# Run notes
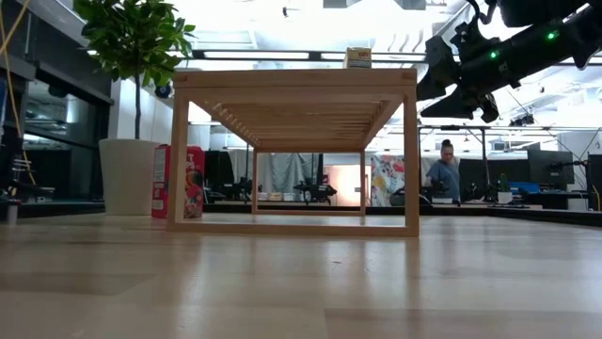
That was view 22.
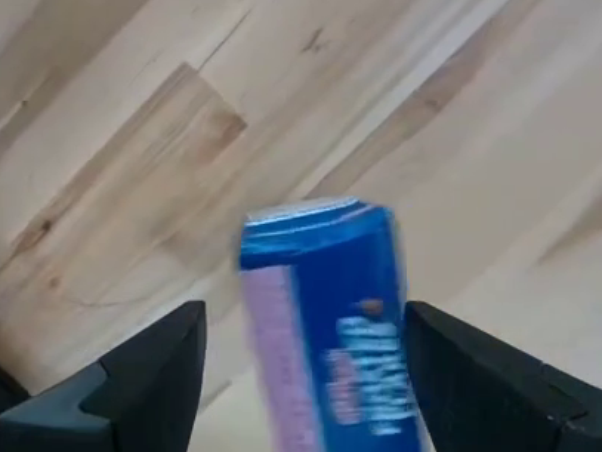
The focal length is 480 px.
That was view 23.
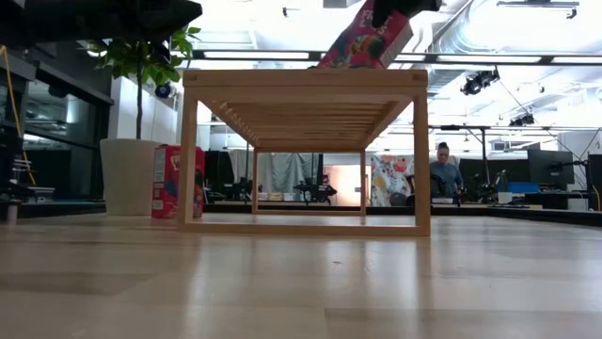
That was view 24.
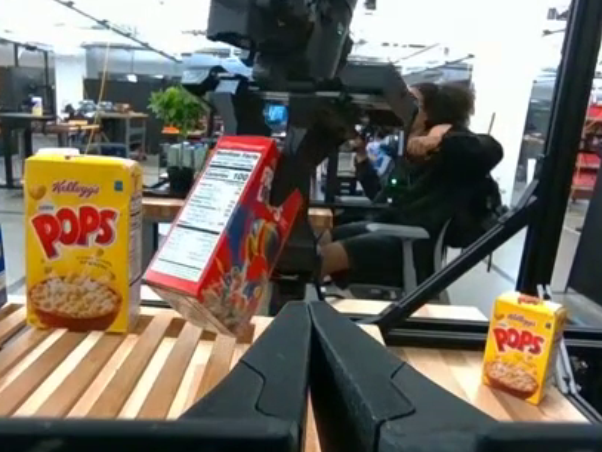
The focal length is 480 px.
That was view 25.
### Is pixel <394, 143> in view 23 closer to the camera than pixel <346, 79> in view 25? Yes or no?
yes

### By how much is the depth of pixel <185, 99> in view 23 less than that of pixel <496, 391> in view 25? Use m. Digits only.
0.406

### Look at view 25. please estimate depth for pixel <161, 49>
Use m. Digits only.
4.914

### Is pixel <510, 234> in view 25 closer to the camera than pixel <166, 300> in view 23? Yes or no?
no

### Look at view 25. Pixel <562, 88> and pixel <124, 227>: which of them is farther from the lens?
pixel <562, 88>

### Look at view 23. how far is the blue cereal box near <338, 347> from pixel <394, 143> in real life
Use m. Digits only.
0.148

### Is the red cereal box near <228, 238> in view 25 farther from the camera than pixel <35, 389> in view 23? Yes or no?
yes

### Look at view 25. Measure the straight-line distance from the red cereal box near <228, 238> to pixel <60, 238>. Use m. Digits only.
0.118

